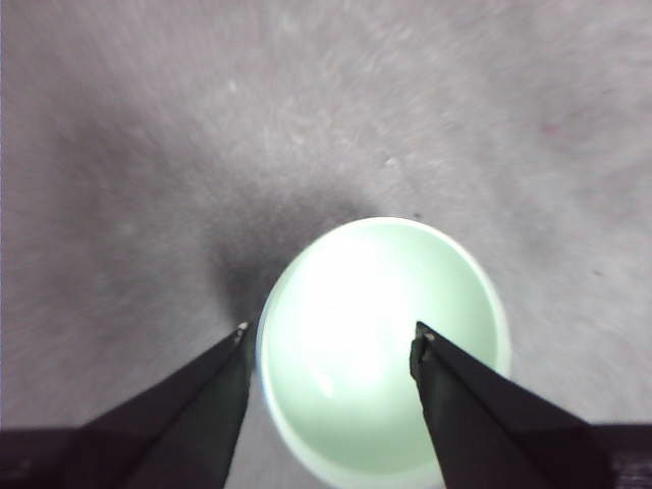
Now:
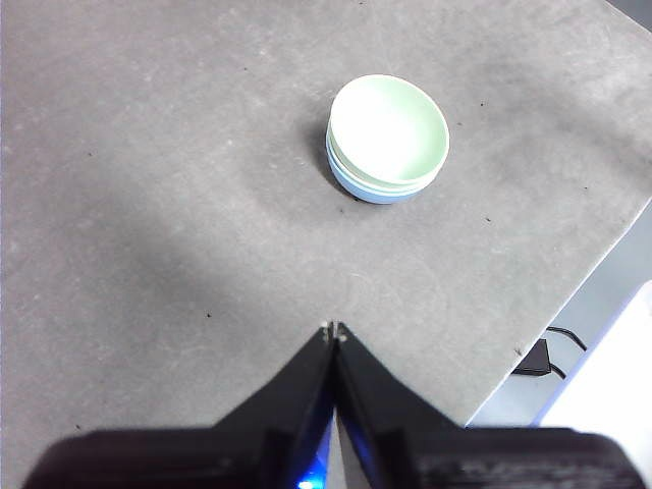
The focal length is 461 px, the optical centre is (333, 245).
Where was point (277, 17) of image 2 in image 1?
out of view
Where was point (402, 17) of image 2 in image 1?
out of view
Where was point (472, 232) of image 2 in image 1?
[578, 291]
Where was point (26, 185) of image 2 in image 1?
out of view
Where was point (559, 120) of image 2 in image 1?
out of view
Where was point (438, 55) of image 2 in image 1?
[559, 0]
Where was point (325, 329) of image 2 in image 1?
on the gripper
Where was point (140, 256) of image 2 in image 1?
[52, 267]
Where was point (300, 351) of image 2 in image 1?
on the gripper
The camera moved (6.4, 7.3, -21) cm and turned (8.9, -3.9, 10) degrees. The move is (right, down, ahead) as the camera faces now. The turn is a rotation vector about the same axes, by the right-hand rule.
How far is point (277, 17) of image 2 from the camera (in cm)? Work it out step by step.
Match in image 1: out of view, so can't triangulate
Depth by eye ≈ 68.9 cm
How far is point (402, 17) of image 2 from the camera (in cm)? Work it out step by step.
Match in image 1: out of view, so can't triangulate
Depth by eye ≈ 72.9 cm
